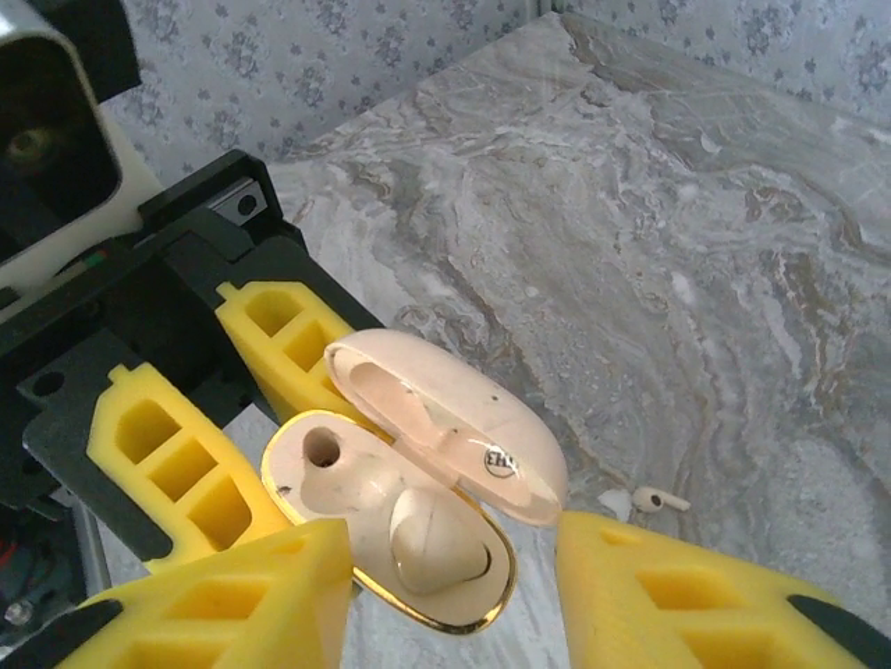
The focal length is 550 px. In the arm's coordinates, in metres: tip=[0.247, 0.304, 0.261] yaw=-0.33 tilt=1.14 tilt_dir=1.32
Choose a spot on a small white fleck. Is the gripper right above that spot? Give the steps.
Small white fleck: pixel (613, 502)
Going straight down, the gripper lands at: (454, 543)
Gap right in the picture ≈ 0.058 m
Gap up in the picture ≈ 0.099 m
Picture right, in the arm's axes = (cos(yaw), sin(yaw)) = (cos(-0.33), sin(-0.33)) = (0.946, -0.324)
Picture up, in the arm's axes = (-sin(yaw), cos(yaw)) = (0.324, 0.946)
Move = gap right × picture right + gap up × picture up = 0.058 × (0.946, -0.324) + 0.099 × (0.324, 0.946) = (0.087, 0.075) m
Goal = tip + move = (0.247, 0.304) + (0.087, 0.075) = (0.334, 0.379) m
Distance to move = √(0.087² + 0.075²) = 0.115 m
Lined up (within 0.02 m)? 0.115 ≥ 0.02, so no
